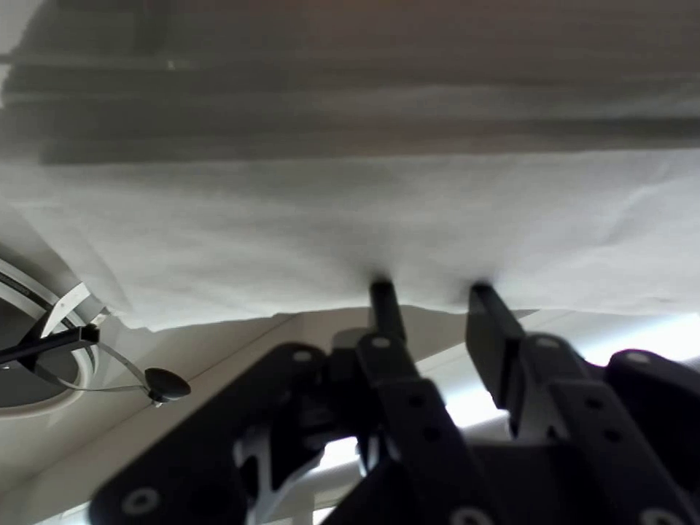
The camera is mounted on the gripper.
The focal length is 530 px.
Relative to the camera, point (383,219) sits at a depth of 0.128 m.
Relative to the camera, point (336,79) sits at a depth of 0.111 m.
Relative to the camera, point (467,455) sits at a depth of 0.082 m.
